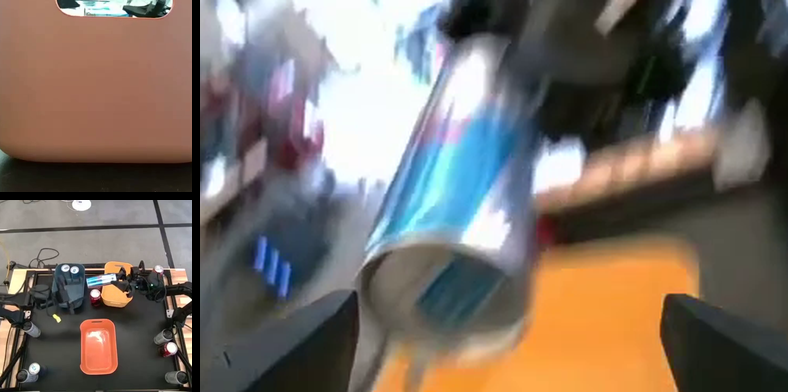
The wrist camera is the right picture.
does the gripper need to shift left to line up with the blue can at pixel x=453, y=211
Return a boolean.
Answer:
true
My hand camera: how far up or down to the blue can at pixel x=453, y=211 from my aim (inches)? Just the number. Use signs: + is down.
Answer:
-0.4
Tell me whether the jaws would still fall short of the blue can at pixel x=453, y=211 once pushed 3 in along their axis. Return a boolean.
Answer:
false
